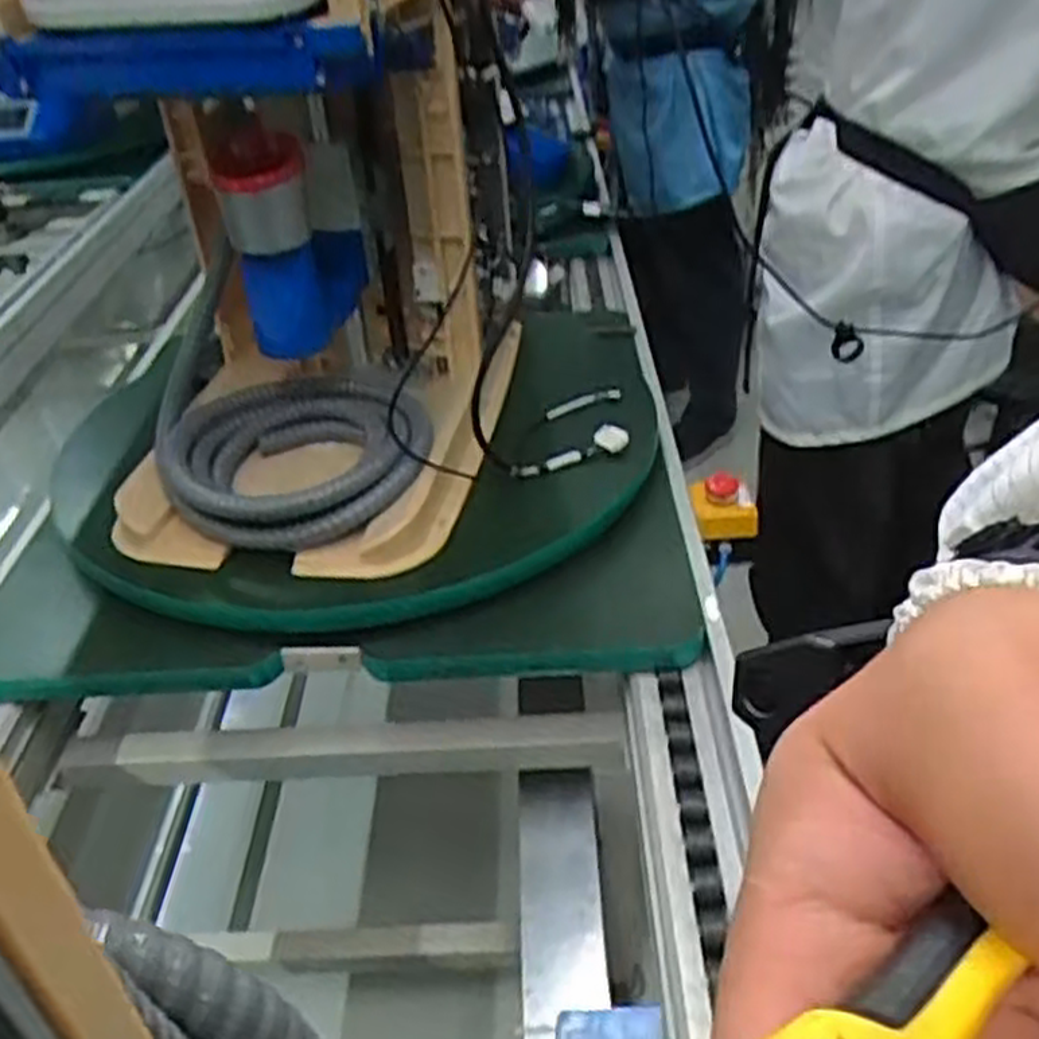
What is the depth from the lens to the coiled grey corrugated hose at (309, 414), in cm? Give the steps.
Opposite edges: (197, 301), (413, 483)
True size across the view ≈ 30.5 cm
Size in pixels = √((413 - 197)² + (483 - 301)²) = 282 px
Focal length ≈ 990 px
Depth = focal length × true size / size in pixels = 990 × 30.5 / 282 = 107.1 cm
